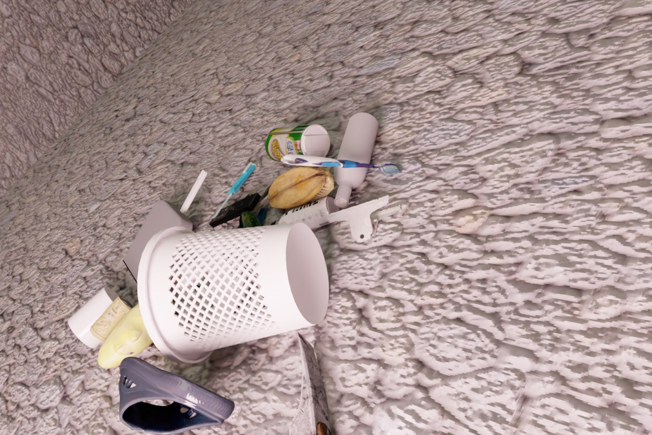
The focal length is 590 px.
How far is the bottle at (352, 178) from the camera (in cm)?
95.7
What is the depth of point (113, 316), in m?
1.033
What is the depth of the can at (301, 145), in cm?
110.8
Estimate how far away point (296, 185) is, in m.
0.944
